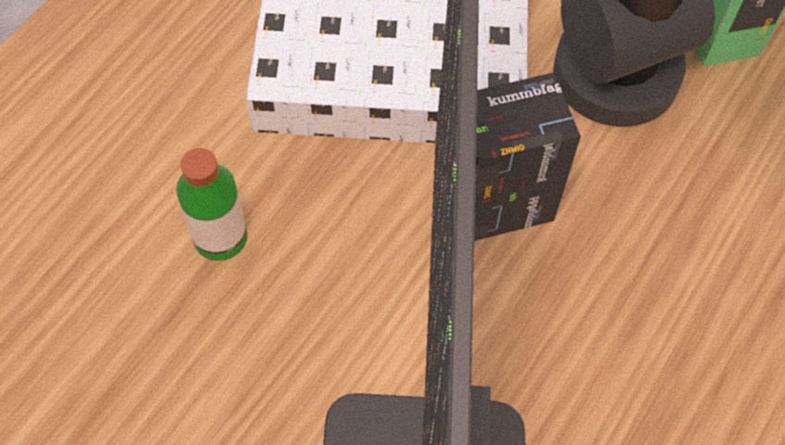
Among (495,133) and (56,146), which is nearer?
(495,133)

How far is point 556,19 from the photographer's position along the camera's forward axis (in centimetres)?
109.6

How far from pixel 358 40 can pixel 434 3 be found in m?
0.09

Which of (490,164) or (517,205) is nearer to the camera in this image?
(490,164)

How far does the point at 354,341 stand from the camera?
3.032 ft

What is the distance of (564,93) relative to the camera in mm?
1037

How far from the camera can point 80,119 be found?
3.383 feet

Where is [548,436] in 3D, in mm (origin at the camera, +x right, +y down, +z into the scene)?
(133, 182, 886)

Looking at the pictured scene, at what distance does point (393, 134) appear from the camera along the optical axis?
3.324ft

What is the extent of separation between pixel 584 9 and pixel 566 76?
8.6 cm

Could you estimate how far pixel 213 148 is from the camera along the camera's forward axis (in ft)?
3.33

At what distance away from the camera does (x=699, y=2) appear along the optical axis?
939 millimetres

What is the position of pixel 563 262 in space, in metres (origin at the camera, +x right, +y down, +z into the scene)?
(0.158, 0.037, 0.963)

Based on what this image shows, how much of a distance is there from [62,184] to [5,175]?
0.188 feet

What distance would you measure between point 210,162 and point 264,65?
0.17m

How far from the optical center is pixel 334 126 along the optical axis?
1.01m
